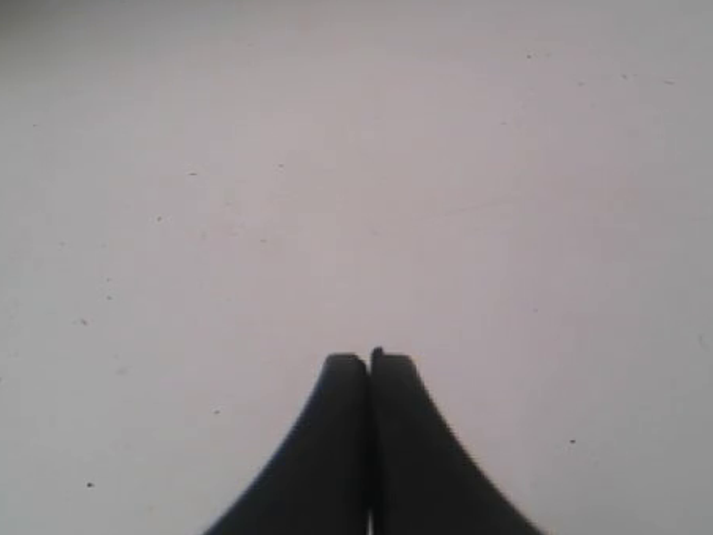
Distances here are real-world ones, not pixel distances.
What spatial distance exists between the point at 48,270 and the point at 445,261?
17.0 cm

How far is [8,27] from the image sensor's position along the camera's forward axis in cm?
49.0

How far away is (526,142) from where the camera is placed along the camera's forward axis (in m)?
0.364

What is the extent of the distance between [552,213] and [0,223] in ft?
0.819

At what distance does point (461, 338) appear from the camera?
292mm

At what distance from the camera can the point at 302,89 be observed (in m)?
0.413

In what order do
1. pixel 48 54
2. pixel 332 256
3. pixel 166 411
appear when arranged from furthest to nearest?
pixel 48 54, pixel 332 256, pixel 166 411

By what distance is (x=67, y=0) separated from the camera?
508 mm

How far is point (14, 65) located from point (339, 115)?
0.685ft

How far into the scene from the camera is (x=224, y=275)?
0.325 metres

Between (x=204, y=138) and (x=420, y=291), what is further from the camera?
(x=204, y=138)

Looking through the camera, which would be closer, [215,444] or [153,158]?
[215,444]

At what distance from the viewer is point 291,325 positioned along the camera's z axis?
0.304 m

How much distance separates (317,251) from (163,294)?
0.216 ft

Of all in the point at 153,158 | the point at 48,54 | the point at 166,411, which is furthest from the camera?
the point at 48,54

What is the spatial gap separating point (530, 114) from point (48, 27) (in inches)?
12.22

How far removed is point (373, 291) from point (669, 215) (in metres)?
0.128

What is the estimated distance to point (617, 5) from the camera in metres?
0.441

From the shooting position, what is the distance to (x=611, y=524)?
0.242 meters

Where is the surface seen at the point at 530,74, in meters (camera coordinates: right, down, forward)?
(0.092, -0.101, 0.402)

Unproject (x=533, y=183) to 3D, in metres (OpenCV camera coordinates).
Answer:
(0.079, -0.037, 0.344)

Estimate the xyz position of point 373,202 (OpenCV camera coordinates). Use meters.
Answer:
(0.007, -0.029, 0.346)

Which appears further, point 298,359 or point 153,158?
point 153,158
